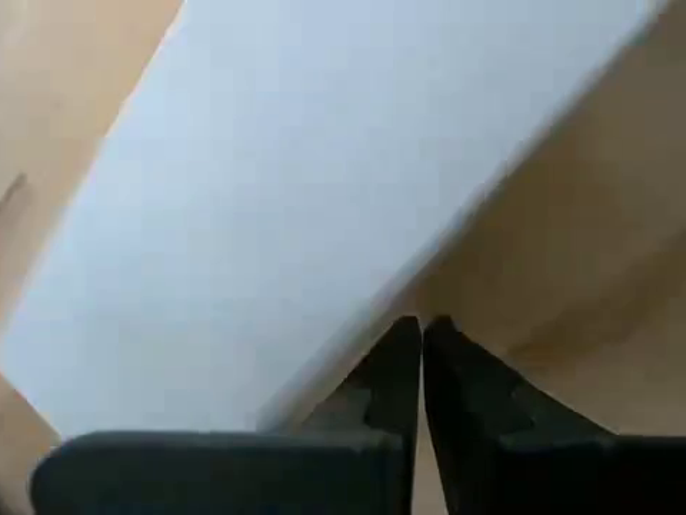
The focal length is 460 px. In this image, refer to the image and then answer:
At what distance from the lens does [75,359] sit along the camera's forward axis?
103 mm

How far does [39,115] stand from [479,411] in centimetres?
15.9

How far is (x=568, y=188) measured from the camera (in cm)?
10.7

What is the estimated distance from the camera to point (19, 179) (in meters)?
0.158

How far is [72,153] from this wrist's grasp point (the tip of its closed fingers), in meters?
0.122

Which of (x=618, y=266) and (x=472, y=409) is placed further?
(x=618, y=266)

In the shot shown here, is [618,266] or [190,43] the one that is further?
[618,266]

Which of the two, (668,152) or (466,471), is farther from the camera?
(668,152)

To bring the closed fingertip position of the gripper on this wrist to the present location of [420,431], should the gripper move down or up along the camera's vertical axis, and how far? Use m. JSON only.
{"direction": "down", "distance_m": 0.028}

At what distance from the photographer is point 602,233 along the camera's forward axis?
0.106m

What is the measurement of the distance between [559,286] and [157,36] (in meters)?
0.129

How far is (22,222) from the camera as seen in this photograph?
0.525ft

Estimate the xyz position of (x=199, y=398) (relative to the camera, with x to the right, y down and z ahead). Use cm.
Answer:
(-2.9, 2.9, 9.7)

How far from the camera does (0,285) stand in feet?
0.548

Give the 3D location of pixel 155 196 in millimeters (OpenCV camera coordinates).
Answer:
(-35, -11, 90)

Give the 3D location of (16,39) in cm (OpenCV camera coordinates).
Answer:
(-10.1, -6.8, 15.0)

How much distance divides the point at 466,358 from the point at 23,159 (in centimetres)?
15.4

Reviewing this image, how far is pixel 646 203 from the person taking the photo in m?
0.102

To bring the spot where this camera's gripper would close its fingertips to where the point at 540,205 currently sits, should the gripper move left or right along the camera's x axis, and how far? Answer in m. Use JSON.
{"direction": "right", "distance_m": 0.031}

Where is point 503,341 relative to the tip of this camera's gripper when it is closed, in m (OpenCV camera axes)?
(0.024, 0.001, 0.008)

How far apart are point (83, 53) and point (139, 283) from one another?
8.9cm

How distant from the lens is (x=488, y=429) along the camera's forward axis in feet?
0.195

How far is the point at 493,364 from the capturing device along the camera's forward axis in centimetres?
7.9

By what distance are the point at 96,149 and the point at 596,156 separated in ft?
0.463
